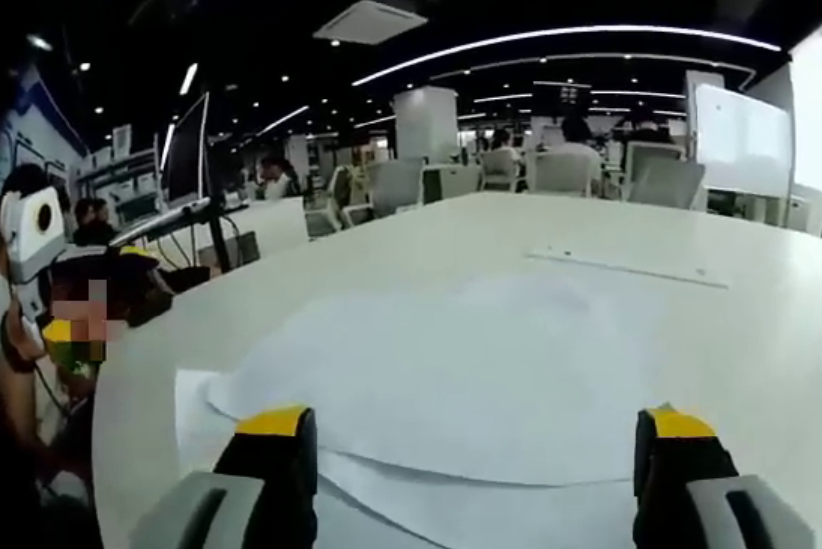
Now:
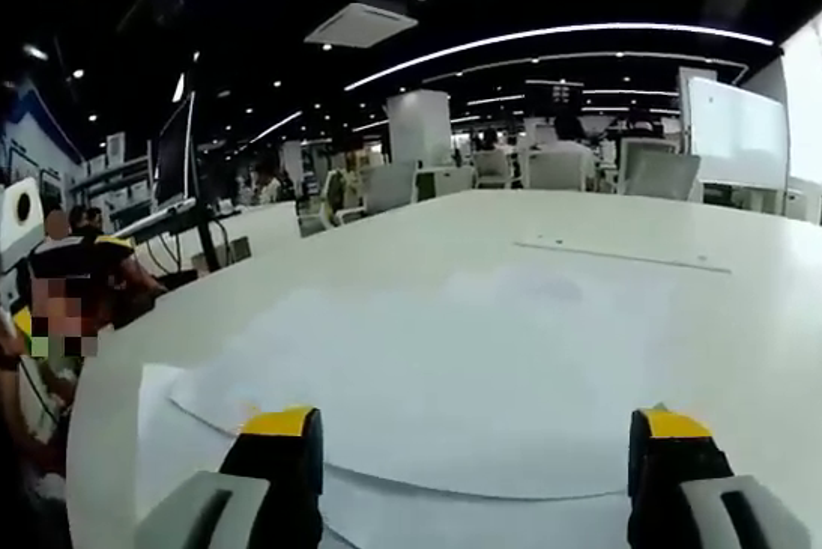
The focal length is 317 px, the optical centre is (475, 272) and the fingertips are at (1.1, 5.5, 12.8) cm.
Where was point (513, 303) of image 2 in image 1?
[523, 312]
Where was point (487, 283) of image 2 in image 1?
[496, 290]
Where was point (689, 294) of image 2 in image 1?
[690, 304]
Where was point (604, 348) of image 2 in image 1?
[608, 355]
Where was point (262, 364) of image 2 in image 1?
[277, 366]
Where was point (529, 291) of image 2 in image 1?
[538, 301]
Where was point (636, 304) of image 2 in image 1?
[638, 315]
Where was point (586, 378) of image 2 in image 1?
[591, 382]
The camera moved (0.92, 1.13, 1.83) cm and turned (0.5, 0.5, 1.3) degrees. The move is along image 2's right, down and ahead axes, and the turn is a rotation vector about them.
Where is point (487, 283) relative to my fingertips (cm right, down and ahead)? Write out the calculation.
Same point in image 1: (496, 290)
Lens distortion: small
Corrected for the turn = (496, 290) rotated by (-0.5, -0.5, -1.3) degrees = (494, 292)
Parallax in y = 292 - 283 = 9 px, too small to triangulate
Estimated depth ≈ 30.9 cm
Right of the camera = (x - centre x) × depth / focal length = (487 - 475) × 30.9 / 317 = 1.2 cm
Down from the camera = (y - centre y) × depth / focal length = (283 - 272) × 30.9 / 317 = 1.1 cm
Offset = (right, down, depth) - fingertips = (1.2, 1.1, 30.9) - (1.1, 5.5, 12.8) = (0.1, -4.4, 18.1) cm
Would closing now pinch that exact spot? no
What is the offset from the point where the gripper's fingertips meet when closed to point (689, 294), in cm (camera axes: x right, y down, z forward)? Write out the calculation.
Same point in image 1: (690, 304)
Lens distortion: too large to triangulate
Estimated depth ≈ 24.9 cm
Right of the camera ≈ 20.1 cm
Down from the camera ≈ 2.0 cm
Offset = (right, down, depth) - fingertips = (20.1, 2.0, 24.9) - (1.1, 5.5, 12.8) = (19.0, -3.5, 12.1) cm
Would closing now pinch that exact spot? no
